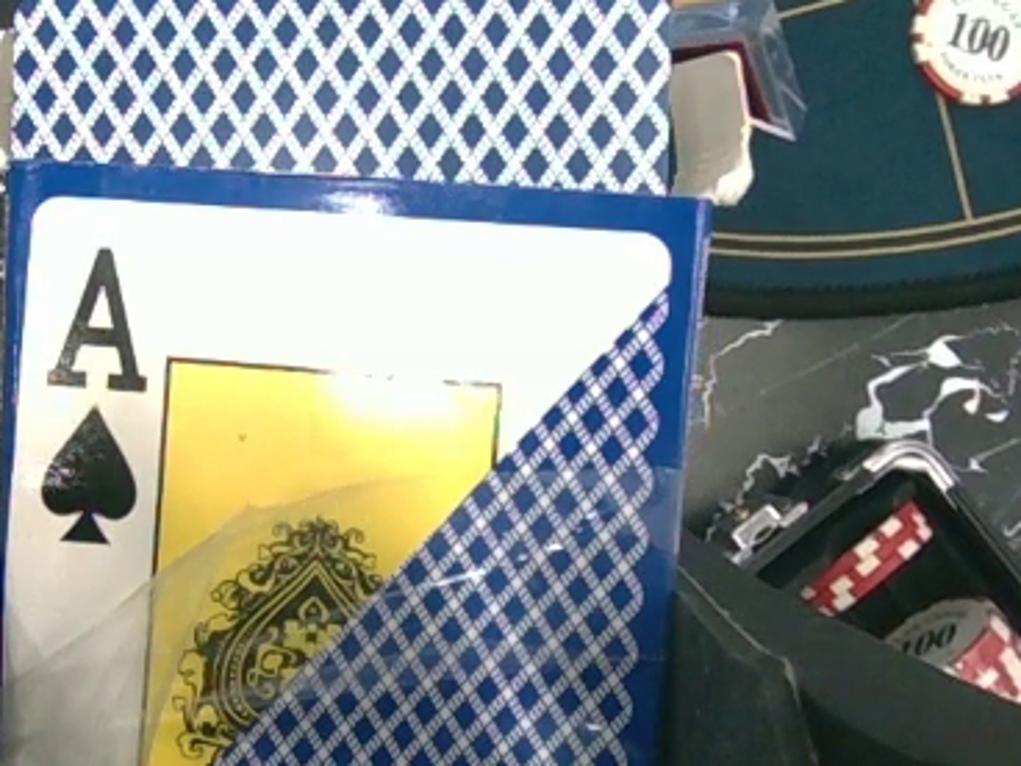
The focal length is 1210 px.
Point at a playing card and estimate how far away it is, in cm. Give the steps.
Position in the image: (301, 342)
Endpoints: (5, 572), (662, 598)
Apparent size = √((662 - 5)² + (598 - 572)²) = 658 px
Real size ≈ 6.1 cm
Depth = focal length · real size / apparent size = 1210 · 6.1 / 658 = 11.2 cm
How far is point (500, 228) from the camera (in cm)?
10.9
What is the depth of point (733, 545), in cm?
32.2
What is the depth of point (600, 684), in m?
0.11
